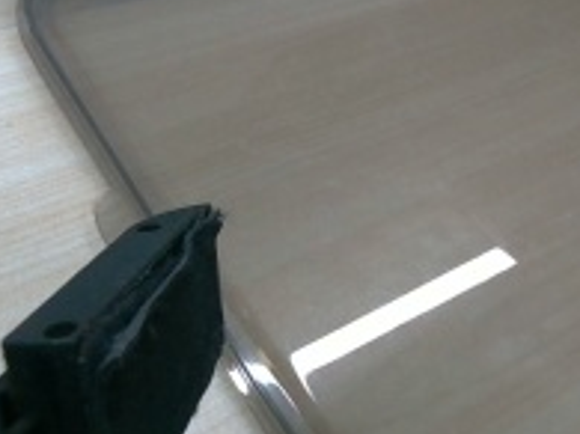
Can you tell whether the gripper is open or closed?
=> Not clearly; only one finger is visible.
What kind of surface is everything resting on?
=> It's a pale surface with a light wood grain.
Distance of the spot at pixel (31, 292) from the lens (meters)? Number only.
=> 0.168
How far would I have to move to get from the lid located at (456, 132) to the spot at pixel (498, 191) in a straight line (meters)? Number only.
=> 0.026
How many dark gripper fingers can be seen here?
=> There is one dark gripper finger in view.
